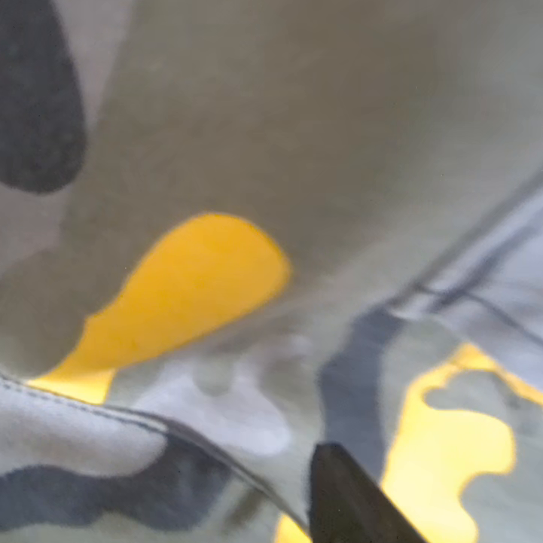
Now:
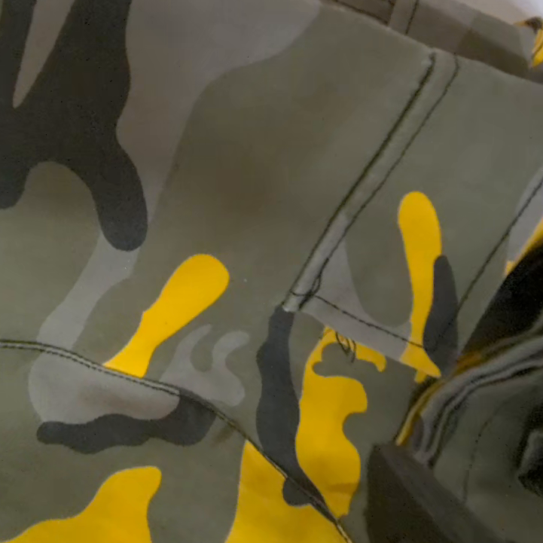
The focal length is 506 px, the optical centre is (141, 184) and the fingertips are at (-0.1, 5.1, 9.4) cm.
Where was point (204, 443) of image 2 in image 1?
[205, 529]
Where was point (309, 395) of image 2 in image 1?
[408, 440]
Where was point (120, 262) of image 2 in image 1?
[28, 215]
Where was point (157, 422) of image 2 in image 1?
[124, 482]
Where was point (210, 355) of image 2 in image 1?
[230, 371]
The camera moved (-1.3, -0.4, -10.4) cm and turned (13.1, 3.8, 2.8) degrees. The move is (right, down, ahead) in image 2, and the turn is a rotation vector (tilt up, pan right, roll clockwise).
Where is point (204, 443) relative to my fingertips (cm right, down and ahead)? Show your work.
Match in image 1: (205, 529)
Lens distortion: small
With the camera's turn undone = (205, 529) rotated by (-13.1, -3.8, -2.8) degrees = (205, 726)
Parallax in y = 726 − 443 = 283 px
Pixels from centre = 726 − 184 = 542 px
Depth = (focal length × move down − pixels from centre × move ahead) ÷ parallax = (506 × (-0.4) − 542 × (-10.4)) ÷ 283 = (-202.4 − (-5636.8)) ÷ 283 = 5434.4 ÷ 283 = 19.2 cm
Right of the camera ≈ 2.4 cm
Down from the camera ≈ 9.2 cm
From the fingertips = (right, down, depth) − fingertips = (2.4, 9.2, 19.2) − (-0.1, 5.1, 9.4) = (2.5, 4.1, 9.8) cm
Between the fingers? no
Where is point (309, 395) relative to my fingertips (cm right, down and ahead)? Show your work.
Match in image 1: (408, 440)
Lens distortion: small
With the camera's turn undone = (408, 440) rotated by (-13.1, -3.8, -2.8) degrees = (420, 579)
Parallax in y = 579 − 395 = 184 px
Pixels from centre = 579 − 184 = 395 px
Depth = (focal length × move down − pixels from centre × move ahead) ÷ parallax = (506 × (-0.4) − 395 × (-10.4)) ÷ 184 = (-202.4 − (-4108)) ÷ 184 = 3905.6 ÷ 184 = 21.2 cm
Right of the camera ≈ 7.0 cm
Down from the camera ≈ 8.3 cm
From the fingertips = (right, down, depth) − fingertips = (7.0, 8.3, 21.2) − (-0.1, 5.1, 9.4) = (7.1, 3.2, 11.8) cm
Between the fingers? no
